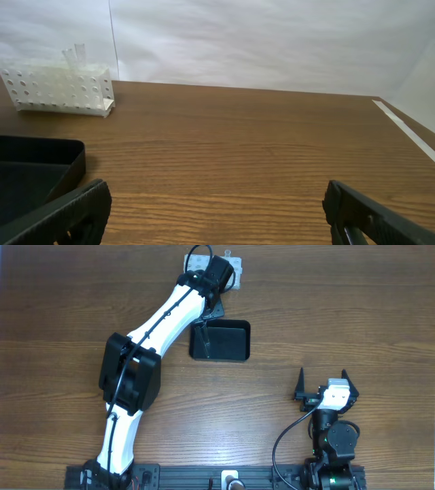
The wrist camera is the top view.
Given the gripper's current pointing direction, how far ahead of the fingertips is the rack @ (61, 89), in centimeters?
32 centimeters along the approach axis.
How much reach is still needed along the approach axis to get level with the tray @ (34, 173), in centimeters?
Estimated 17 centimeters.
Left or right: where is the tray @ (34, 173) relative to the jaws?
Left, that's it.
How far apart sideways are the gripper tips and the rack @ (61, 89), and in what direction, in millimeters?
299 millimeters left or so.
